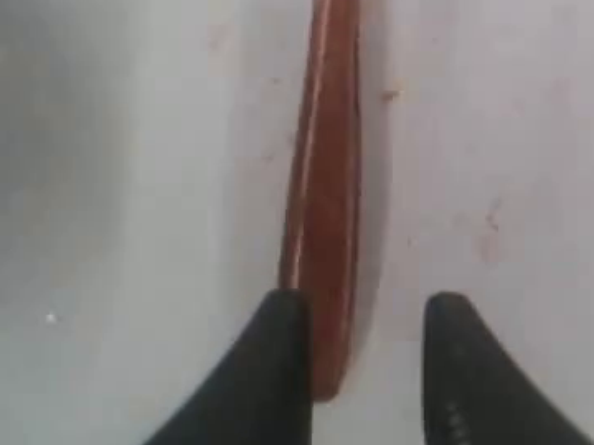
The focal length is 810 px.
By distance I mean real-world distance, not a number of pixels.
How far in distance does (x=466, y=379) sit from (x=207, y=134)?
9.7 cm

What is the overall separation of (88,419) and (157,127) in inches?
2.57

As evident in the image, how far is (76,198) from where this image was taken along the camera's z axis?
17.7cm

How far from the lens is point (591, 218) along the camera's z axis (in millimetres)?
175

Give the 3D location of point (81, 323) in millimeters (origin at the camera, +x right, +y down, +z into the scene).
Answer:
(-46, 21, 181)

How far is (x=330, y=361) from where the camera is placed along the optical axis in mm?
169

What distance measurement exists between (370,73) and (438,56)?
1.5cm

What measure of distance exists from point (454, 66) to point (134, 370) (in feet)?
0.313

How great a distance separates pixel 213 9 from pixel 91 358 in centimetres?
7.9

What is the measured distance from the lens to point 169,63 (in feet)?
0.562

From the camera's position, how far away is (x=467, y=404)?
88 mm

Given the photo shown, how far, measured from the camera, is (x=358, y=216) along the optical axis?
6.69 inches

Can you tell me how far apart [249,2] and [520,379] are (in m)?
0.105

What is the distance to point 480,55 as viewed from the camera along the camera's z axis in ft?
0.556

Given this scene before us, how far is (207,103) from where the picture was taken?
6.80 inches

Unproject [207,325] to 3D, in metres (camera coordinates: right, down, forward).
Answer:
(-0.019, 0.022, 0.181)

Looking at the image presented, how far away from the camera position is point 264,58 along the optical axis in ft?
0.560

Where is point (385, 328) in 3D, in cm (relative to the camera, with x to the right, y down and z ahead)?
(2.0, 2.3, 18.0)
